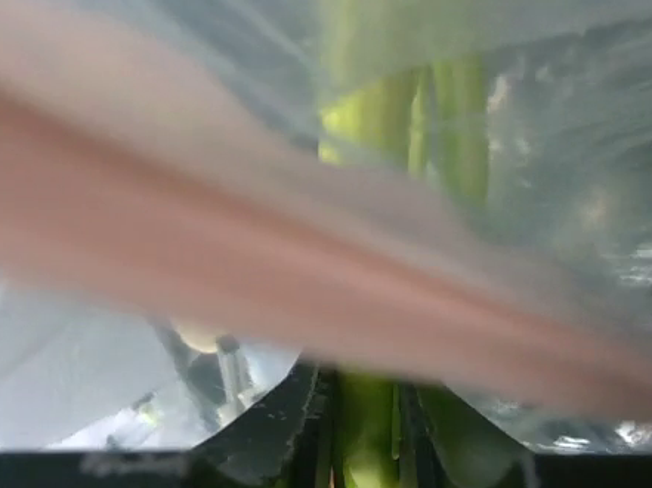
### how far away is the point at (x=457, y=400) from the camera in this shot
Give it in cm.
9.8 cm.

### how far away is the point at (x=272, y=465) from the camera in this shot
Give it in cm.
7.0 cm.

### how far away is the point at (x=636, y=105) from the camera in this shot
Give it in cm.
16.8 cm.

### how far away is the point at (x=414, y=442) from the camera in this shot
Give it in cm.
8.1 cm.

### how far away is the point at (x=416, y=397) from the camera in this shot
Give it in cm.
10.0 cm.

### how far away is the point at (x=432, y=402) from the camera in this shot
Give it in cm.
9.6 cm.

